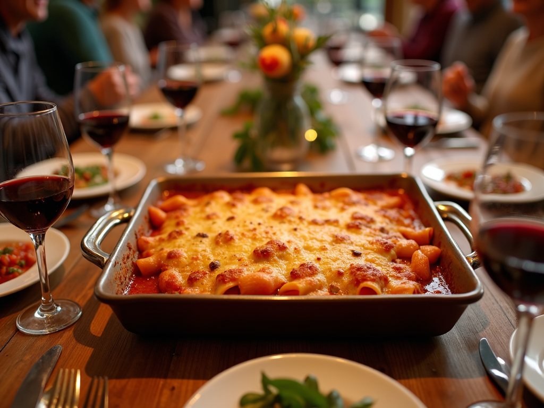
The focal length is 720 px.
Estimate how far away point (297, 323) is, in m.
0.69
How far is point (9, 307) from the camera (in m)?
0.76
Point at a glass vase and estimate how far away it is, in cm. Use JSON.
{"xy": [282, 126], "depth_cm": 108.1}
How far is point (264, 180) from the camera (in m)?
0.90
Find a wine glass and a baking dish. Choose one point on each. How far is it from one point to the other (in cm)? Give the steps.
Wine glass: at (102, 115), depth ≈ 93.8 cm
Baking dish: at (286, 308), depth ≈ 67.3 cm
Gap in the image plane ≈ 31.8 cm
Depth gap = 93.8 - 67.3 = 26.5 cm
Total distance = √(gap in the image plane² + depth gap²) = √(31.8² + 26.5²) = 41.4 cm
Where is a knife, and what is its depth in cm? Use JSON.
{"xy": [494, 366], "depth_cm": 67.8}
